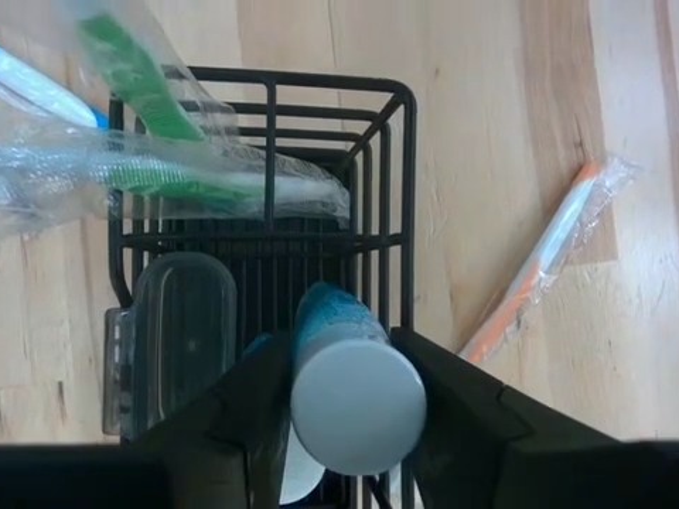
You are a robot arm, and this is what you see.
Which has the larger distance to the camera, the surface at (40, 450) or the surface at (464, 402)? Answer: the surface at (464, 402)
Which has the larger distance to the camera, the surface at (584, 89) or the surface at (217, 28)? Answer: the surface at (584, 89)
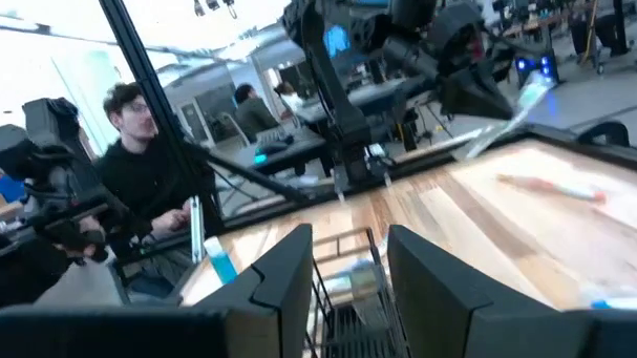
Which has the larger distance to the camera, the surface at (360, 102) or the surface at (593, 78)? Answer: the surface at (593, 78)
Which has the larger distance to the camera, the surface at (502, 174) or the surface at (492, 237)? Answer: the surface at (502, 174)
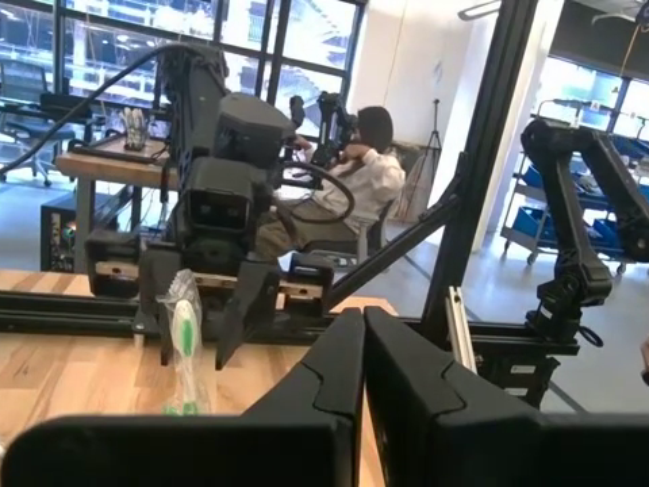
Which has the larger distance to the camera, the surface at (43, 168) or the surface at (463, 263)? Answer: the surface at (43, 168)
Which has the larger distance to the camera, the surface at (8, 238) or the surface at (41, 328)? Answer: the surface at (8, 238)
